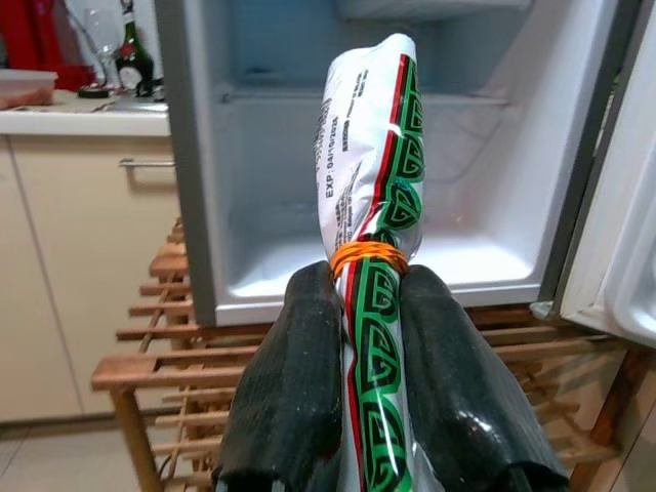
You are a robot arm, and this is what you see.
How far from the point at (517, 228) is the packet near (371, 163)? Approximately 45.9 cm.
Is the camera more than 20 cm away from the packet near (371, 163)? No.
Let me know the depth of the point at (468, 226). Approximately 60.0 cm.
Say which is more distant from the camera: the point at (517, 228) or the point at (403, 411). The point at (517, 228).
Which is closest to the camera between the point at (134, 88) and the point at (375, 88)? The point at (375, 88).
